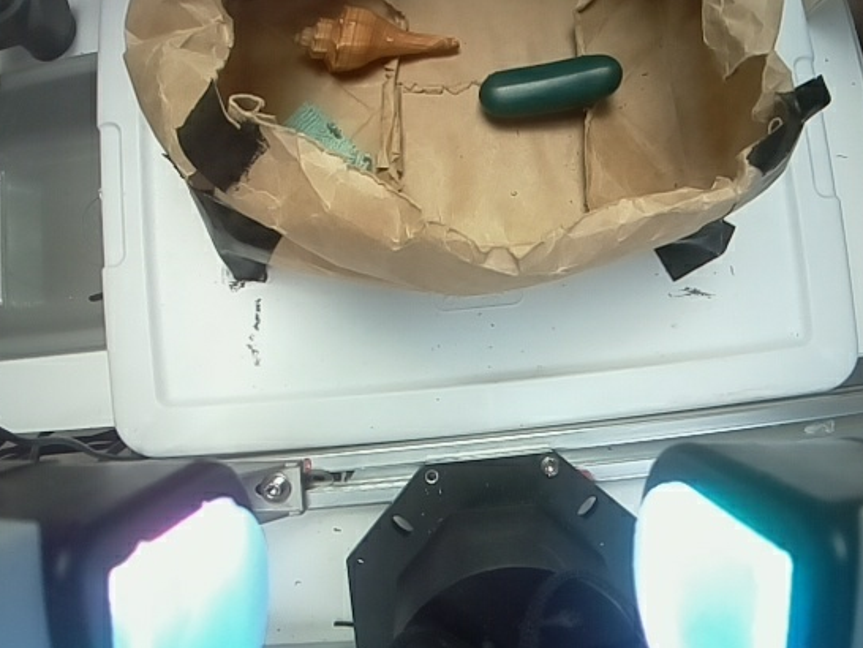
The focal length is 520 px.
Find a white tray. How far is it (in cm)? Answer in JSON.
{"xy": [473, 364], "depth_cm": 27.9}
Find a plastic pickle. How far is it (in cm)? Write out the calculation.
Position in the image: (550, 86)
Opposite edges: (481, 102), (621, 77)
Span in the image = sqrt((621 - 481)**2 + (102 - 77)**2) = 142 px
Actual span ~ 7.2 cm
Depth = focal length * actual span / span in the image = 520 * 7.2 / 142 = 26.4 cm
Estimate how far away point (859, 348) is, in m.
0.274
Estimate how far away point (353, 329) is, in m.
0.282
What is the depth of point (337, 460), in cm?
27.9
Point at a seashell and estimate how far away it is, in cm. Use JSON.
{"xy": [372, 43], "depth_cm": 26.8}
